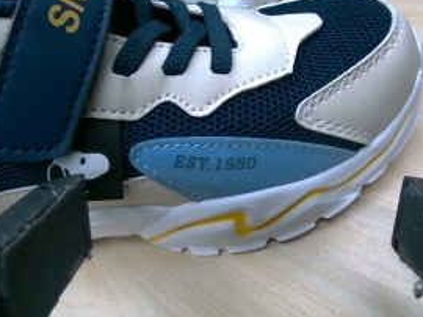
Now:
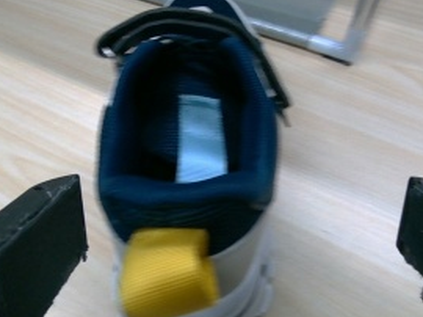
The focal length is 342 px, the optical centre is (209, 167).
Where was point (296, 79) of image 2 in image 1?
hidden
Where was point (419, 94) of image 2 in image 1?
hidden
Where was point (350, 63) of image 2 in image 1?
hidden
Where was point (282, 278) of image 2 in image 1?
[94, 242]
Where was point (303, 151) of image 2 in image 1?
hidden
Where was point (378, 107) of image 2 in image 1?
hidden
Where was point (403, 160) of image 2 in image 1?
hidden
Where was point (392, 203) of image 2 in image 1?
hidden
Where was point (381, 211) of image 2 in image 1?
hidden
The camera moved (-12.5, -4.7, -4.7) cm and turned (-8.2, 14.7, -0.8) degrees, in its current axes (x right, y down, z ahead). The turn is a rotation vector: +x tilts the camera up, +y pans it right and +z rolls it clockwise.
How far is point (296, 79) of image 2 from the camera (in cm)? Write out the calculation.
Same point in image 1: hidden, so can't triangulate
Estimated depth: about 25.0 cm
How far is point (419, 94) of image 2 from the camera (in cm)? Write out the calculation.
Same point in image 1: hidden, so can't triangulate
Estimated depth: about 23.8 cm
